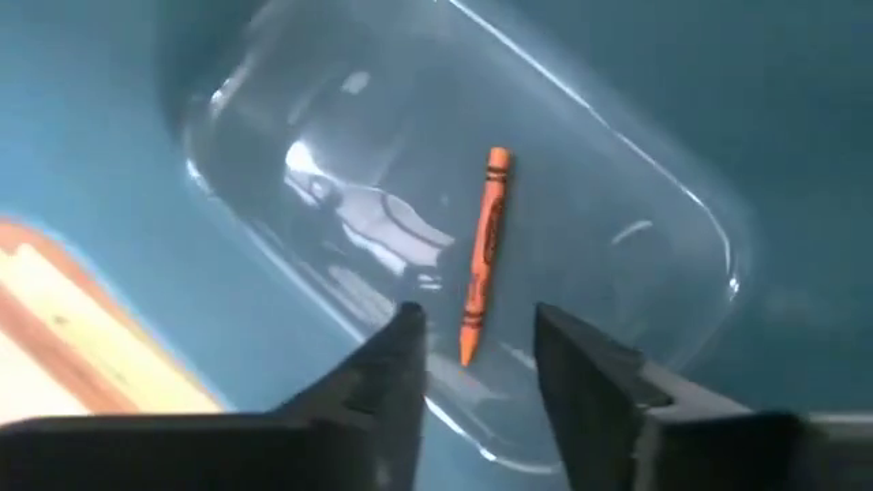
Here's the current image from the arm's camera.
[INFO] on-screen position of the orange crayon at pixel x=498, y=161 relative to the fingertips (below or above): above
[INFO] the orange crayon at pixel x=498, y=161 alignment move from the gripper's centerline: 0.012m right / 0.024m up
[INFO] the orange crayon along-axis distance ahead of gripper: 0.091m
